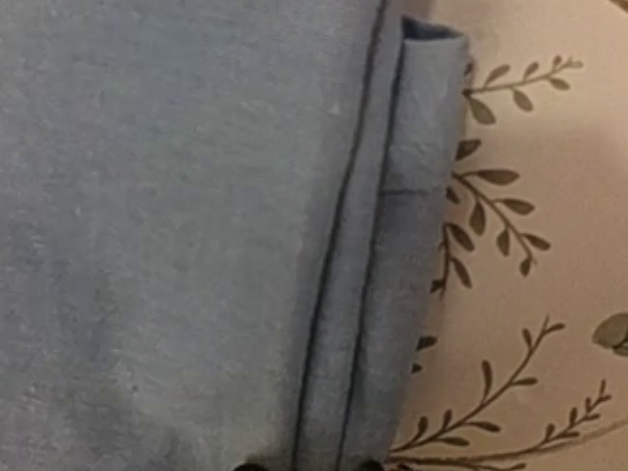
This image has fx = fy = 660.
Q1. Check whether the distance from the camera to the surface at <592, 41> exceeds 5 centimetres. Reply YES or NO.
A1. YES

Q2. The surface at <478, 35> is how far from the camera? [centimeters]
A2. 9.1 centimetres

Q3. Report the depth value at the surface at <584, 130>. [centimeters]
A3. 8.8 centimetres

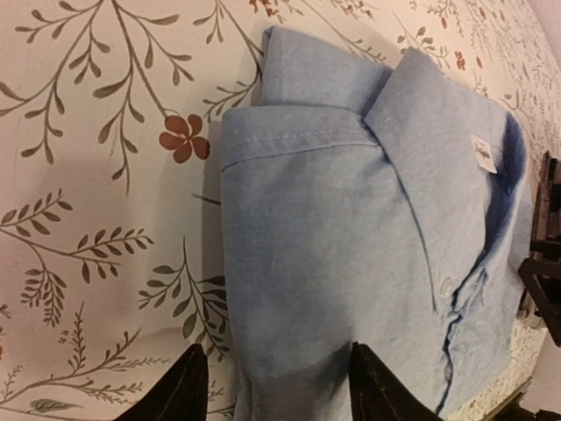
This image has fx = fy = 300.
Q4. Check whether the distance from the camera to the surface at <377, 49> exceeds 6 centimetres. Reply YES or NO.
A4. YES

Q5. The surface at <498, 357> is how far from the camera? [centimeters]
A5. 18.8 centimetres

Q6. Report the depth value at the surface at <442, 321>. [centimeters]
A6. 13.5 centimetres

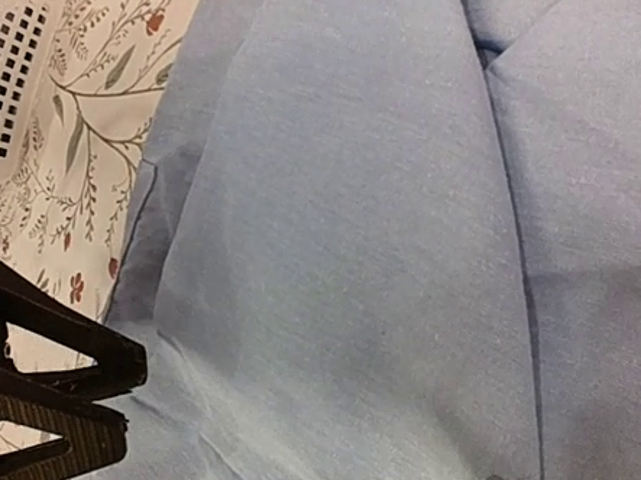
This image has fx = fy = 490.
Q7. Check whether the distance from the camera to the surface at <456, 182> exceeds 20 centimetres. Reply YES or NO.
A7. NO

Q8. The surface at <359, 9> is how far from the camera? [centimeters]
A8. 13.8 centimetres

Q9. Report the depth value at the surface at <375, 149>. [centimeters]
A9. 12.8 centimetres

